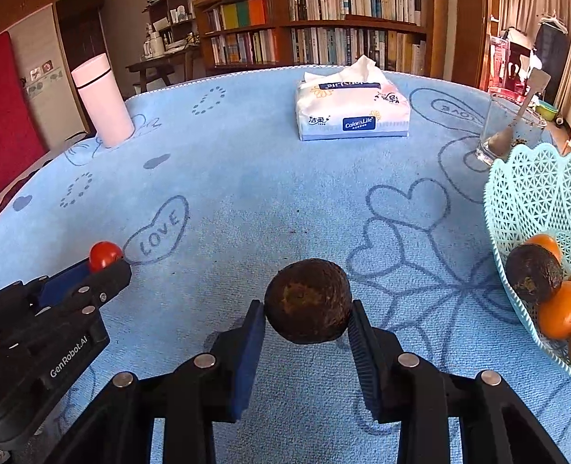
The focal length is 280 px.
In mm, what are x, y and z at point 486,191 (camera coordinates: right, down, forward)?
(129, -27, 145)

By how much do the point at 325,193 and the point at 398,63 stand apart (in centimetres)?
112.6

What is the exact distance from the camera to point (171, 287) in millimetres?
189

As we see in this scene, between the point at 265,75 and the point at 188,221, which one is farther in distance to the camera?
the point at 265,75

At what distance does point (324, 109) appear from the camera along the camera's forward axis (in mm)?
271

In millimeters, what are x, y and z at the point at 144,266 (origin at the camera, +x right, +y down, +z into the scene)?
(-115, 27, 206)

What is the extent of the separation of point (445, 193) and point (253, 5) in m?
1.75

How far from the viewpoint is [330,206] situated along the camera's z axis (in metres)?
0.22

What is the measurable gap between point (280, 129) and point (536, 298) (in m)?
0.31

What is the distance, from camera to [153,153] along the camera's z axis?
0.33m

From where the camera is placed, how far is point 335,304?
10.6 cm

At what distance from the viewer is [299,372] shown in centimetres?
14.0

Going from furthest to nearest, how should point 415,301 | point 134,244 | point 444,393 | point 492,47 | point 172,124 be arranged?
point 492,47
point 172,124
point 134,244
point 415,301
point 444,393

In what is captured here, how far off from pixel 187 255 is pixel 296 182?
0.11 m

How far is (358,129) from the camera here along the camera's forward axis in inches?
11.14

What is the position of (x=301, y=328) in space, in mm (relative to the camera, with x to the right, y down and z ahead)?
(6, 38, 106)

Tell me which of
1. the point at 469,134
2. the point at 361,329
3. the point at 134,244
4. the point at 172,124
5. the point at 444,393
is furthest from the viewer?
the point at 172,124

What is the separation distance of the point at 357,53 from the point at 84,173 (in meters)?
1.25

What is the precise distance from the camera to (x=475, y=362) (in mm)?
122

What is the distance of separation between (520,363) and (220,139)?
1.193 feet

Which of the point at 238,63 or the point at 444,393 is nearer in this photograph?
the point at 444,393

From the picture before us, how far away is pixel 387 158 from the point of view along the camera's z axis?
25.9cm

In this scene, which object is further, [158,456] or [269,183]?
[269,183]
